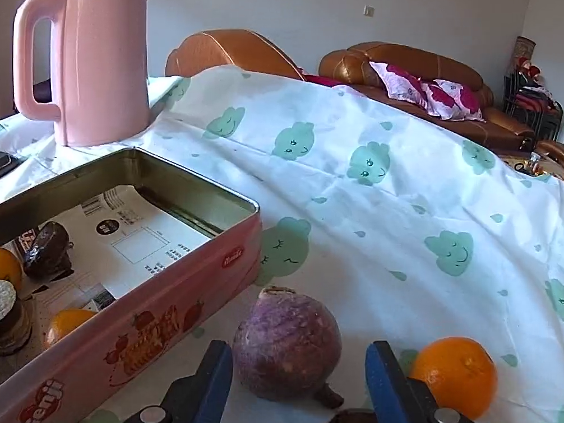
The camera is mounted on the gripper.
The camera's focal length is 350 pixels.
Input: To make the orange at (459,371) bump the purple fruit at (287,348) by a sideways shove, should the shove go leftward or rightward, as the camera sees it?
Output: leftward
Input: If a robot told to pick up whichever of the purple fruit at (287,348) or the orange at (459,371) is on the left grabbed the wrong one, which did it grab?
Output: the orange
